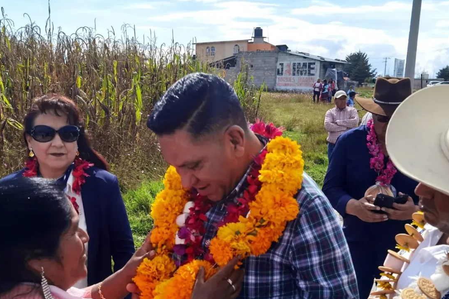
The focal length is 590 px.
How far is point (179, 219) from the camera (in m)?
1.448
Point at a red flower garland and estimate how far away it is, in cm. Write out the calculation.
Position in the image: (231, 208)
Edges: (182, 255), (280, 128)
Apparent span = √((280 − 182)² + (255 − 128)²) = 160 px
Actual span ≈ 38.3 cm
Distance = focal length × actual span / apparent span = 590 × 38.3 / 160 = 141.2 cm
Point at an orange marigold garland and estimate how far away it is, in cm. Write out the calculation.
Position in the image: (231, 236)
Edges: (141, 293), (301, 155)
Apparent span = √((301 − 141)² + (293 − 155)²) = 211 px
Actual span ≈ 47.6 cm
Distance = focal length × actual span / apparent span = 590 × 47.6 / 211 = 133.1 cm
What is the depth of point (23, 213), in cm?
111.7
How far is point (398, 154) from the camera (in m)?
1.171
